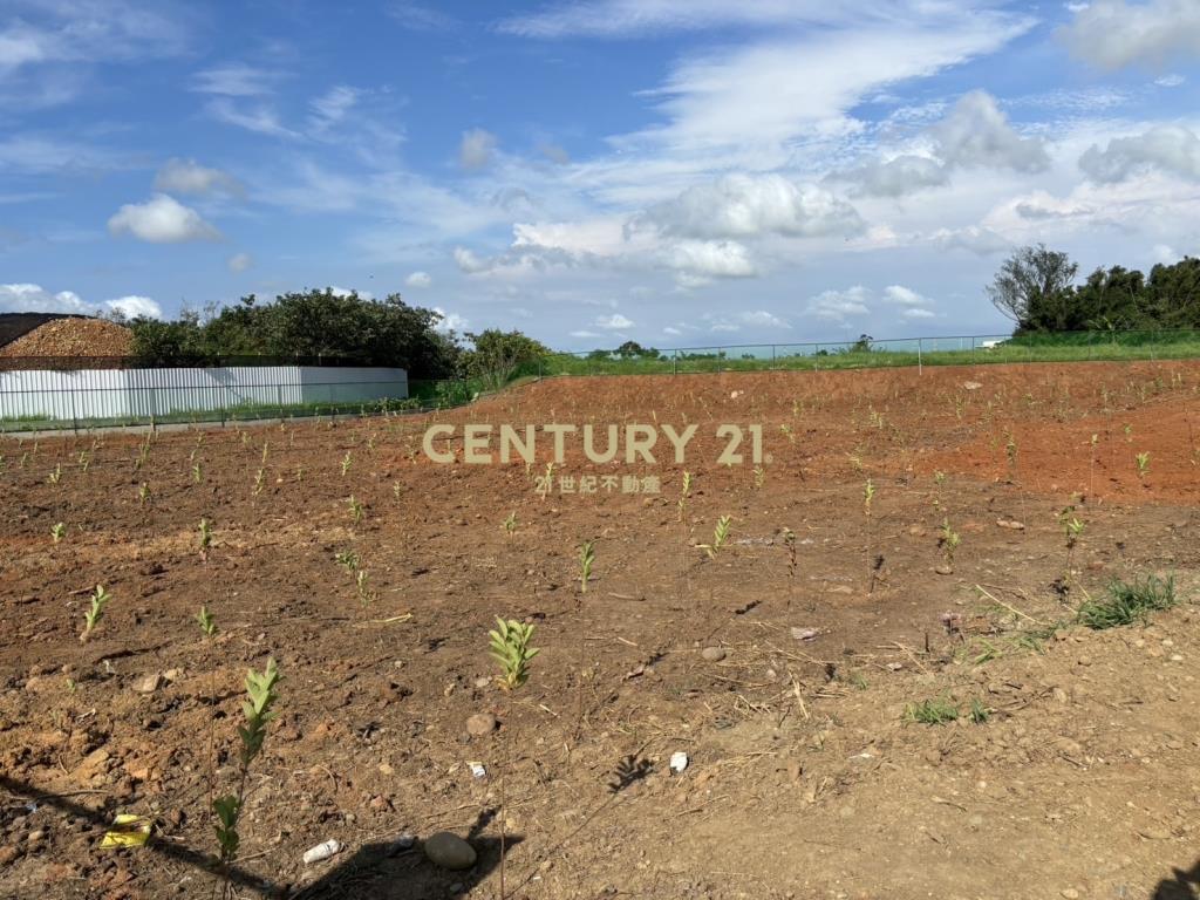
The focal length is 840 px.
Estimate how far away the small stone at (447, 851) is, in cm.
279.9
